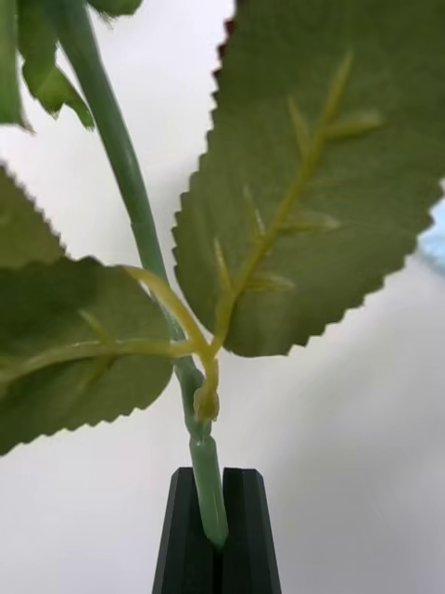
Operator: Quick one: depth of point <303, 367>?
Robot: around 20.4 centimetres
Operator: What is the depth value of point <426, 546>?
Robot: around 20.0 centimetres
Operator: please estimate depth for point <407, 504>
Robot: around 20.1 centimetres
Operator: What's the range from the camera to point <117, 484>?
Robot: around 18.8 centimetres
